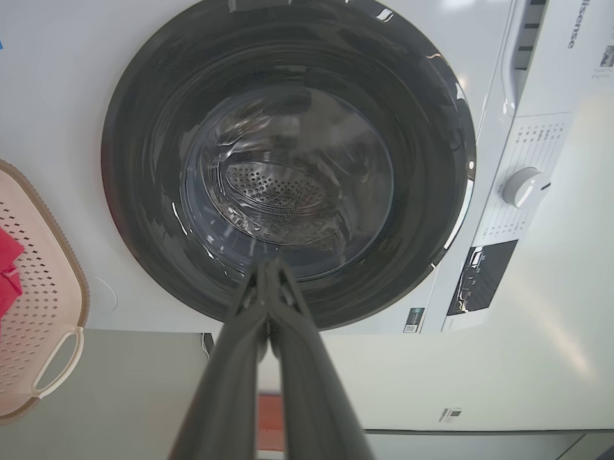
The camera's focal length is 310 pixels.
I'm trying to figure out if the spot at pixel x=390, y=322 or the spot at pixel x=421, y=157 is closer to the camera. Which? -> the spot at pixel x=421, y=157
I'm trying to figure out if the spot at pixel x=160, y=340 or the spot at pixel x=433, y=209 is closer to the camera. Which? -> the spot at pixel x=433, y=209
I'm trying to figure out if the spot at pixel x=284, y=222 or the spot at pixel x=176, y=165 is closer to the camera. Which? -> the spot at pixel x=176, y=165
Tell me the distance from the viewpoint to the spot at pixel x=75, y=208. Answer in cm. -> 45.8 centimetres
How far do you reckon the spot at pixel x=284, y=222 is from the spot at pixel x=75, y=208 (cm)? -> 34.1 centimetres
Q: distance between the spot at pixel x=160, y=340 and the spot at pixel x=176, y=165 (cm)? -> 82.7 centimetres
